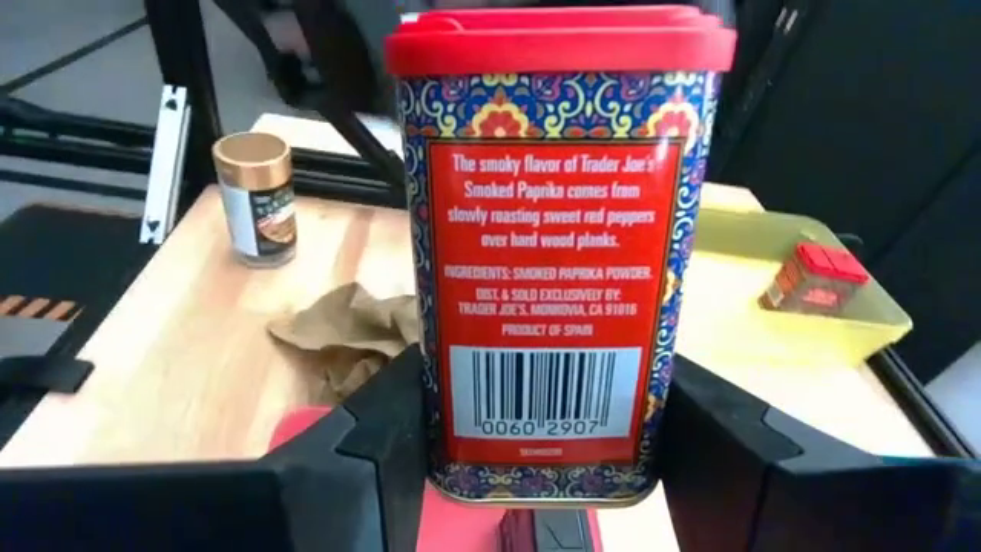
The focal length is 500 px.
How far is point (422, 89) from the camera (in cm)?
6.5
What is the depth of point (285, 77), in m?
0.180
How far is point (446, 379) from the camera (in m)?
0.080
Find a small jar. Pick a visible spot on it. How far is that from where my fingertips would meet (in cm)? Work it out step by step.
Where the fingertips would meet: at (539, 363), depth ≈ 10.9 cm
Small jar: at (253, 163), depth ≈ 39.7 cm
Forward = object depth - fingertip depth = 39.7 - 10.9 = 28.8 cm
Right of the fingertips ≈ -20.3 cm
Down from the fingertips ≈ -11.2 cm
Total distance = sqrt(forward^2 + right^2 + down^2) = sqrt(28.8^2 + (-20.3)^2 + (-11.2)^2) = 37.0 cm
